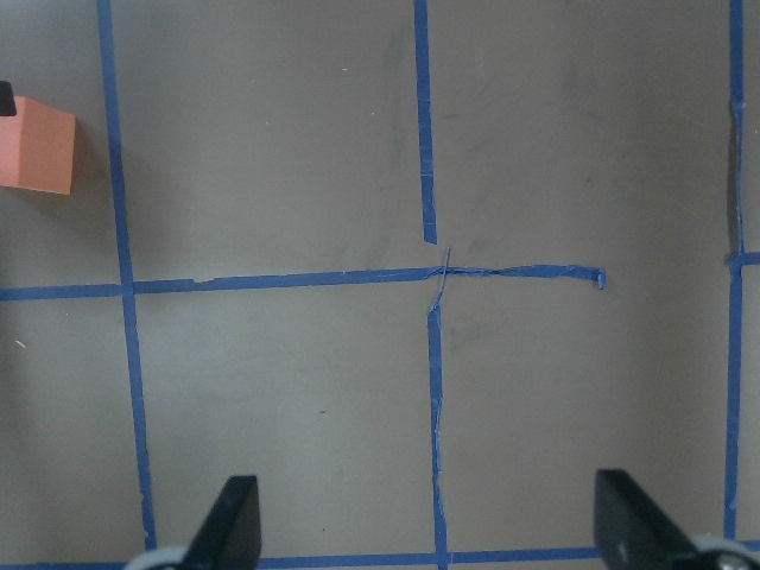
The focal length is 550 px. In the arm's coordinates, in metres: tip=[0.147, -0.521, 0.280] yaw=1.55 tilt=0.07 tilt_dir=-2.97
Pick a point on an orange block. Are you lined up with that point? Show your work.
Orange block: pixel (36, 137)
Going straight down, the gripper lands at: (406, 347)
Gap right in the picture ≈ -0.258 m
Gap up in the picture ≈ 0.163 m
Picture right, in the arm's axes = (cos(yaw), sin(yaw)) = (cos(1.55), sin(1.55)) = (0.021, 1.000)
Picture up, in the arm's axes = (-sin(yaw), cos(yaw)) = (-1.000, 0.021)
Move = gap right × picture right + gap up × picture up = -0.258 × (0.021, 1.000) + 0.163 × (-1.000, 0.021) = (-0.168, -0.255) m
New position = tip + move = (0.147, -0.521) + (-0.168, -0.255) = (-0.021, -0.776) m
Length of the move = √((-0.168)² + (-0.255)²) = 0.305 m
Lined up (within 0.02 m)? 0.305 ≥ 0.02, so no
